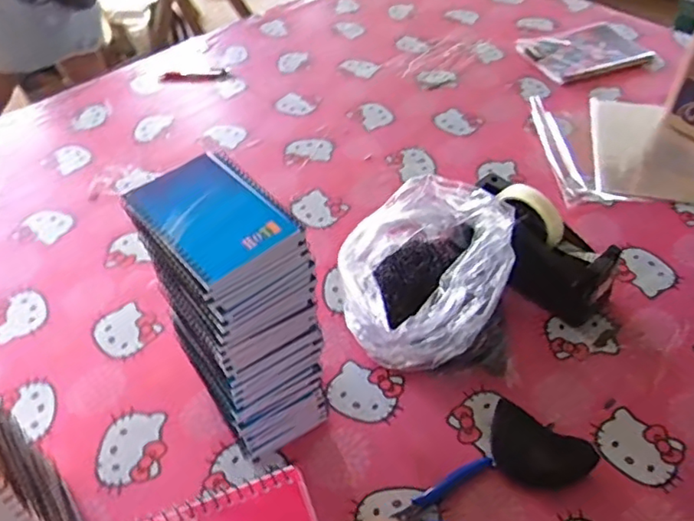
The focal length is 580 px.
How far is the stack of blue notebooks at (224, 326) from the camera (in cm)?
55.5
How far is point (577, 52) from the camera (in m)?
1.16
